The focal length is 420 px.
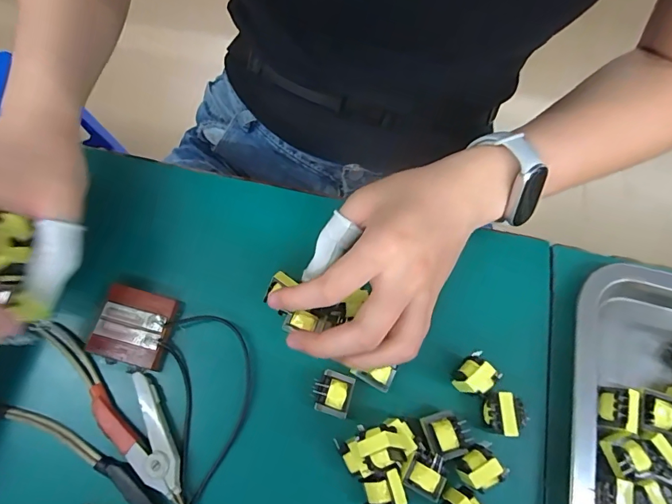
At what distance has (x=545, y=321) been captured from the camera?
302 millimetres

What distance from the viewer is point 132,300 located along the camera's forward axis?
0.275 metres

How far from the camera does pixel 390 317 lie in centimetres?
23.4

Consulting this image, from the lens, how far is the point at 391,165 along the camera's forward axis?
39.8 cm

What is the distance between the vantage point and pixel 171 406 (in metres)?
0.263

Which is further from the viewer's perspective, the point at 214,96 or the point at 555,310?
the point at 214,96

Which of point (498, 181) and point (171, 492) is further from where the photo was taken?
point (498, 181)

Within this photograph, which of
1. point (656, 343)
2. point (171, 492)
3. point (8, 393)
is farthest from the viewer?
point (656, 343)

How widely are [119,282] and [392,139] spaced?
0.263 m

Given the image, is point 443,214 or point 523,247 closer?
point 443,214

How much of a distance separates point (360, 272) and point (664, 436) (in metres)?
0.202

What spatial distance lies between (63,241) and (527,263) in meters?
0.312

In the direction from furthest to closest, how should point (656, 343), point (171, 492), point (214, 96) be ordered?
point (214, 96) → point (656, 343) → point (171, 492)

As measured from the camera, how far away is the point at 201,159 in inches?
17.87

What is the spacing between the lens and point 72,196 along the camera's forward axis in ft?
0.746

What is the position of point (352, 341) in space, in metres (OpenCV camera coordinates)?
(0.008, 0.049, 0.231)

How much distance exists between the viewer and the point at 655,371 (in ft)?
0.976

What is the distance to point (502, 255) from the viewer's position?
13.27 inches

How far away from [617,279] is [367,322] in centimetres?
18.2

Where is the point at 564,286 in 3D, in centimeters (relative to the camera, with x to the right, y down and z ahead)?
(15.6, 2.4, 30.5)

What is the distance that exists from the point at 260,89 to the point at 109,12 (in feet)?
0.459

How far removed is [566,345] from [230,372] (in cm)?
22.0

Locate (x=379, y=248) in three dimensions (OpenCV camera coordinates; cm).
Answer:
(2.3, -0.2, 23.5)
